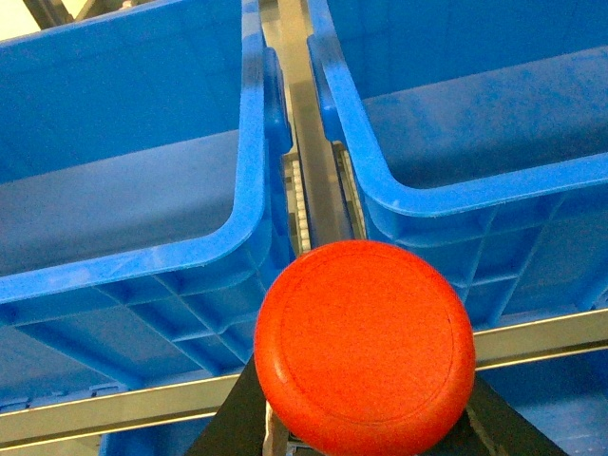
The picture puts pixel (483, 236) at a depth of 7 inches.
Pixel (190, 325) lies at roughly 8 inches from the camera.
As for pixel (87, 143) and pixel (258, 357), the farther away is pixel (87, 143).
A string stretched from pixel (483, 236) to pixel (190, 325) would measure 6 inches.
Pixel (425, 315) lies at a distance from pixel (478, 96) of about 18 inches.
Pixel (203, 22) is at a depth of 15 inches.
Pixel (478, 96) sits 17 inches from the camera.
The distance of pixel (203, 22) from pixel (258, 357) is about 16 inches.
